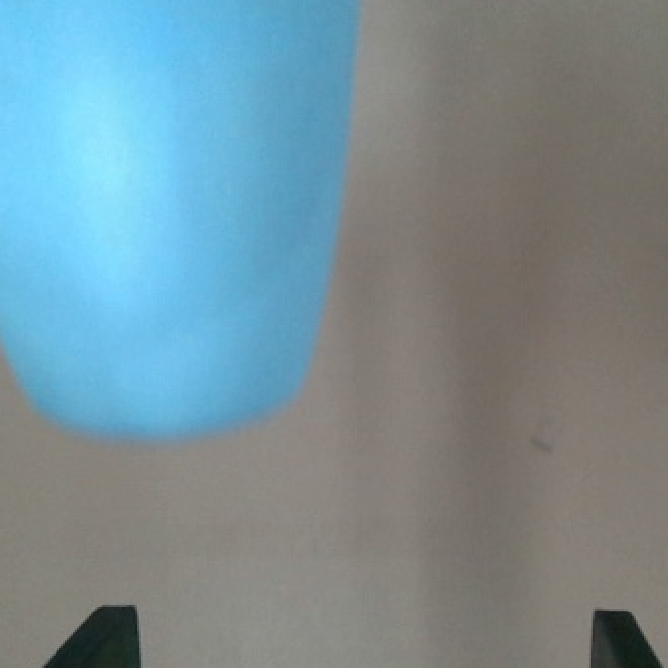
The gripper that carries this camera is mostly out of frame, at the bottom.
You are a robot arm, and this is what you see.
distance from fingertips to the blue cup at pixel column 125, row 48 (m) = 0.136
